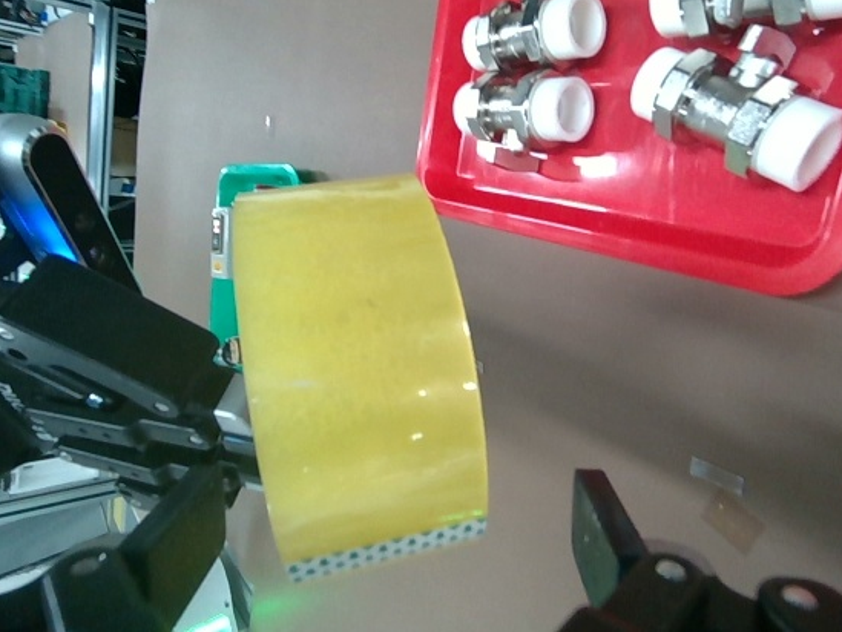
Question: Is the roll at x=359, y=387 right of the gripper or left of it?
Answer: Left.

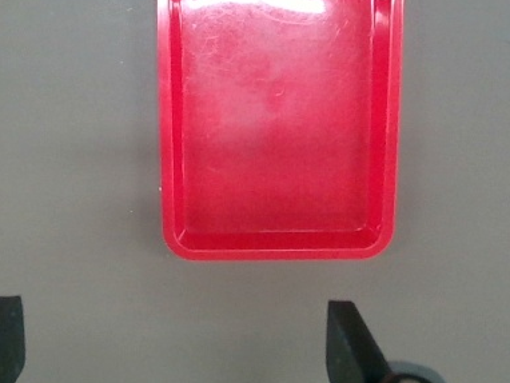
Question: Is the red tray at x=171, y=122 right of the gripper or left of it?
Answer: Left.

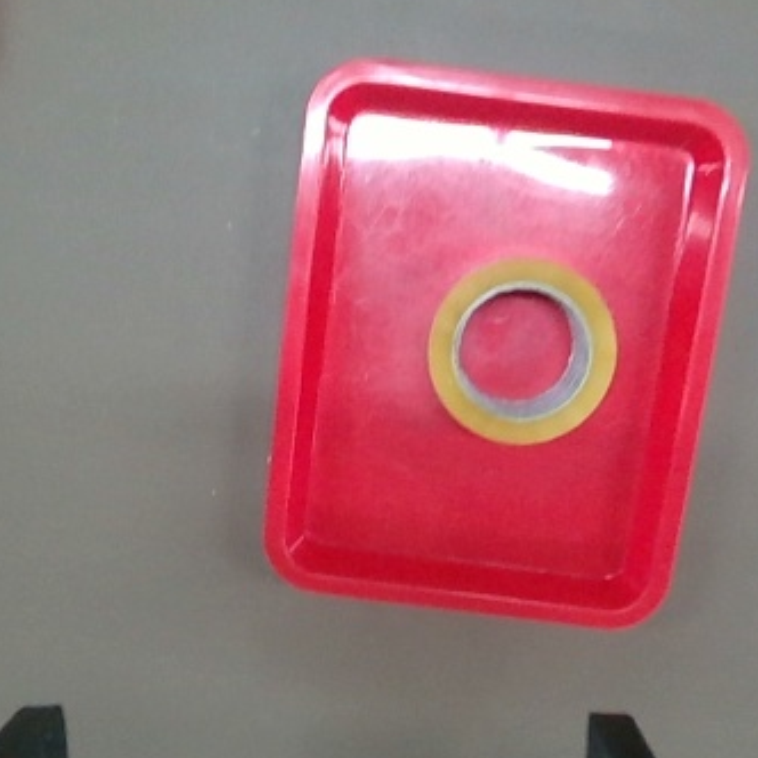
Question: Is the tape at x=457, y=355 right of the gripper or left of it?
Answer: Right.

